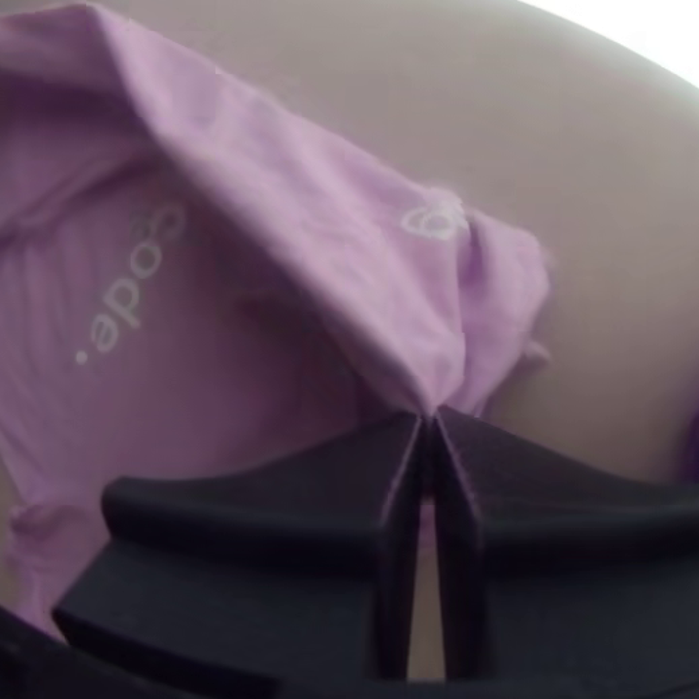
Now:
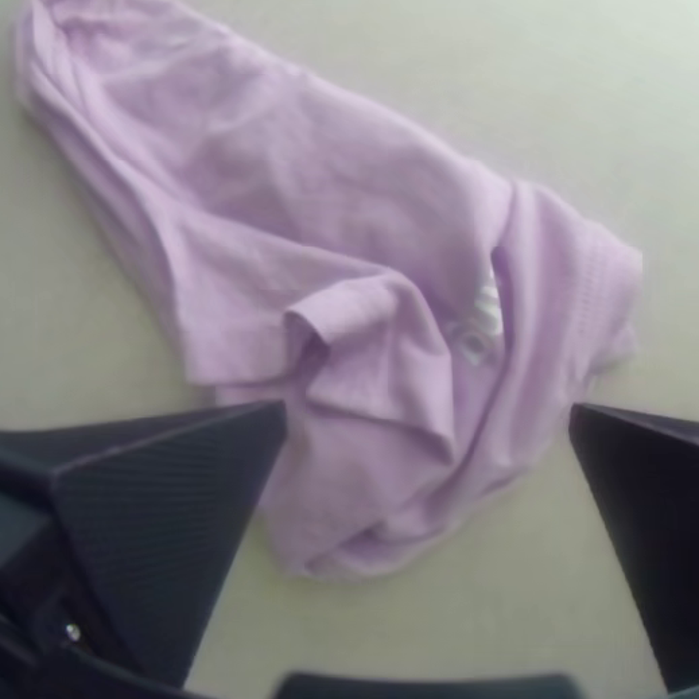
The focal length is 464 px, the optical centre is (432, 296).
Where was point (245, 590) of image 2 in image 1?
out of view
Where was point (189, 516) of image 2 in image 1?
on the gripper
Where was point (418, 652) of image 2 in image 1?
out of view
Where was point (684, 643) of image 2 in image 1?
on the gripper
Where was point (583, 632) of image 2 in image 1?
out of view
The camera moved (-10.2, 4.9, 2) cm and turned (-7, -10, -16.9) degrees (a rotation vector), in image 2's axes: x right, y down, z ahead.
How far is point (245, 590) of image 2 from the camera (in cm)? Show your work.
In image 1: out of view, so can't triangulate
Estimated depth ≈ 18.5 cm
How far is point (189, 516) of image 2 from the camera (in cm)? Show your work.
In image 1: it moves with the camera, so can't triangulate
Estimated depth ≈ 6.3 cm
